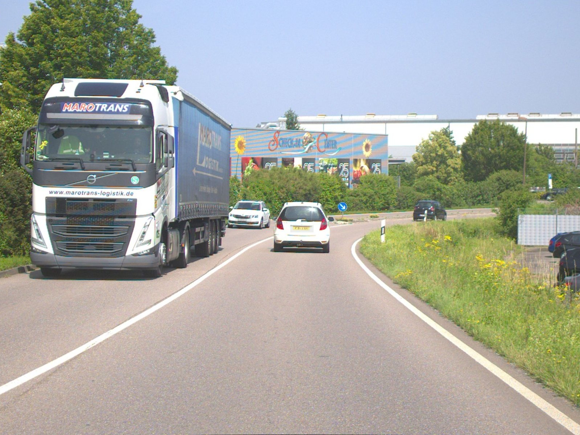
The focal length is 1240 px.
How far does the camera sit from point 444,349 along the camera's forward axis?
12.9 m

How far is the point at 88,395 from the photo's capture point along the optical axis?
9.70 m

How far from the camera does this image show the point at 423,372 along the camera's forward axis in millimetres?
11192

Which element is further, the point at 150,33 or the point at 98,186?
the point at 150,33

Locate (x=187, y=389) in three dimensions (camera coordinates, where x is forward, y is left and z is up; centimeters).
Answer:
(997, 82, -137)

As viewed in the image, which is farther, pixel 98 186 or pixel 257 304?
pixel 98 186

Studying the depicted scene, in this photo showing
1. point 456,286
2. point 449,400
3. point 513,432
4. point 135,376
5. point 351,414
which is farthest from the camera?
point 456,286

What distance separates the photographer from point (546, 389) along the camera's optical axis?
33.5 ft

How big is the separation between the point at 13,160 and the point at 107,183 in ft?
19.3

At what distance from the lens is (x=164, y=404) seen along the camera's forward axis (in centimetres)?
935

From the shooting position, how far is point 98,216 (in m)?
24.0

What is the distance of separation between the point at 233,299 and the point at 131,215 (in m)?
5.35

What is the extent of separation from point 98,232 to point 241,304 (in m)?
6.28

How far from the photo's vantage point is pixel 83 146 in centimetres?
2508

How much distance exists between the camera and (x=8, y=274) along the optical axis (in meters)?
24.2

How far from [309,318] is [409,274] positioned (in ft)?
25.7

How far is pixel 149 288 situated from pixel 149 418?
12717 mm

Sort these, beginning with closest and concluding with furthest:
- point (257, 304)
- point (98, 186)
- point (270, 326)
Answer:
point (270, 326), point (257, 304), point (98, 186)

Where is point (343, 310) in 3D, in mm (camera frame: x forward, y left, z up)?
(17698, -766, -1312)

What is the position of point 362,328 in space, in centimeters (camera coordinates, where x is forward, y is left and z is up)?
(1514, -89, -134)

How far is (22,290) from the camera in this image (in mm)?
20954

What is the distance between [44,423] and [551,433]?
3.42 m

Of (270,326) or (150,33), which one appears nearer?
(270,326)
